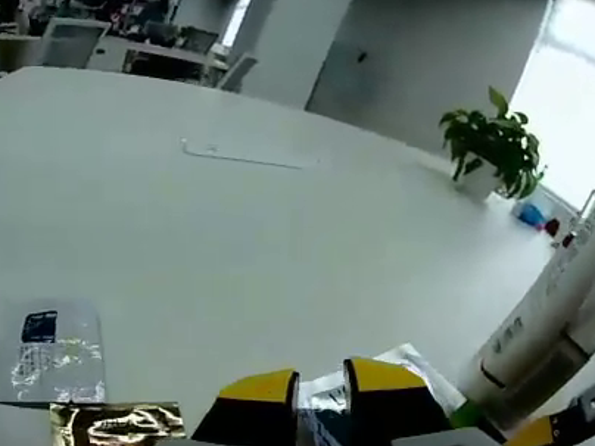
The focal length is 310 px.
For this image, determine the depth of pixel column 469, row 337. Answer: 237 millimetres
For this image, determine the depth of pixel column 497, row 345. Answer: 156 millimetres
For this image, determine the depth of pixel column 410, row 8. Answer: 2625 millimetres
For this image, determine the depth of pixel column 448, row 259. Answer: 370 millimetres
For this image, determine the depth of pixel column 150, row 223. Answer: 232 millimetres
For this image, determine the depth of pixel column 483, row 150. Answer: 813 millimetres
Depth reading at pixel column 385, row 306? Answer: 243 millimetres
